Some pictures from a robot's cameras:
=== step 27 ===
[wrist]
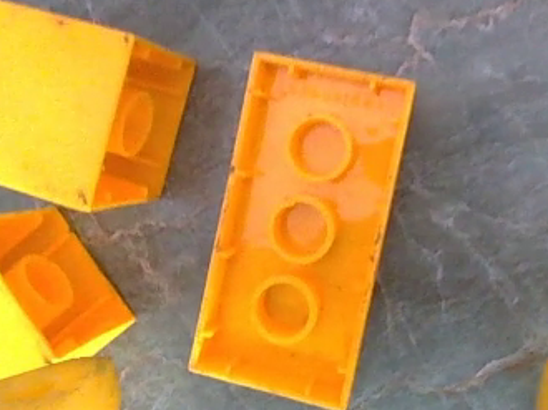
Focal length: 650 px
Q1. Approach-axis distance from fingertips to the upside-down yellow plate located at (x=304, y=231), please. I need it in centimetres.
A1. 3.7 cm more.

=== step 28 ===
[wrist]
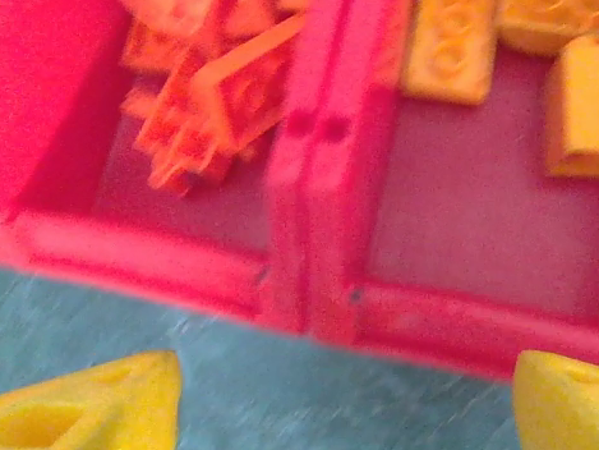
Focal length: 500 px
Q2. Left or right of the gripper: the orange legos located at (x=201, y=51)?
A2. Easy: left.

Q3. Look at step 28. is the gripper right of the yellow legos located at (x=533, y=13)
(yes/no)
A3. No

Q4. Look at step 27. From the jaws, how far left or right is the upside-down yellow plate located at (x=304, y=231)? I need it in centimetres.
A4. Should be 0.5 cm to the left.

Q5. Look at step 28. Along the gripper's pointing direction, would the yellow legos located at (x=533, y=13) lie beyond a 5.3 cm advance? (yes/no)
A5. Yes

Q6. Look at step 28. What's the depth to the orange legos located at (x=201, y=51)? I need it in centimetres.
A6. Roughly 19.5 cm.

